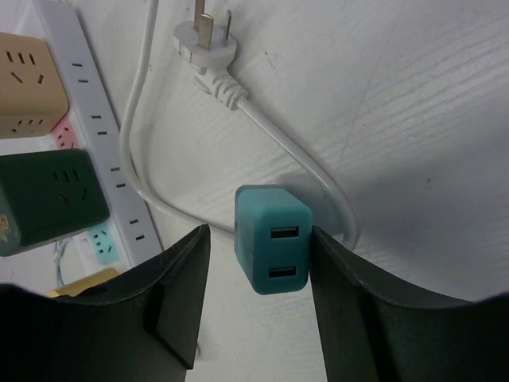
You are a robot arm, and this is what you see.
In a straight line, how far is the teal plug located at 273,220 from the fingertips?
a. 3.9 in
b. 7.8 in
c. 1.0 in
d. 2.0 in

c

